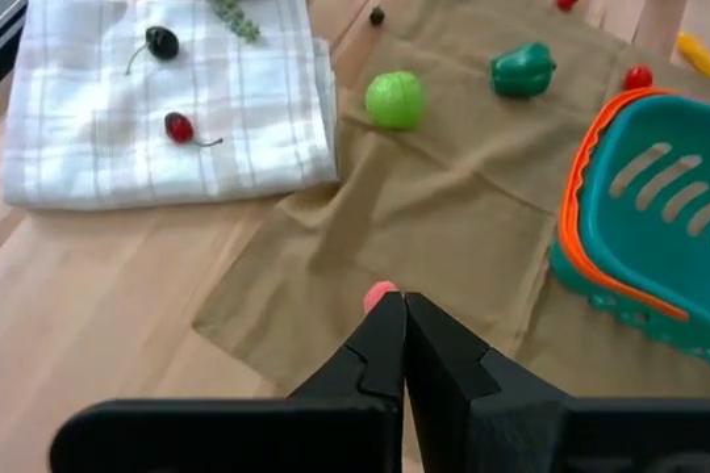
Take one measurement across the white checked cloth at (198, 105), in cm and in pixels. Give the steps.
Real size: about 25.2 cm
Edge pixels: (9, 105), (334, 105)
Size in the image = 334 - 9 = 325 px
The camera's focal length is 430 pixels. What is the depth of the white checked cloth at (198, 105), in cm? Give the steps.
Distance = focal length * real size / size in the image = 430 * 25.2 / 325 = 33.3 cm
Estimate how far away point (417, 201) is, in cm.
36.2
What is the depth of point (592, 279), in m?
0.269
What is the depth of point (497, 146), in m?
0.386
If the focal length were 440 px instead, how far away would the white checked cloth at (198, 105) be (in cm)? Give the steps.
Distance = focal length * real size / size in the image = 440 * 25.2 / 325 = 34.1 cm
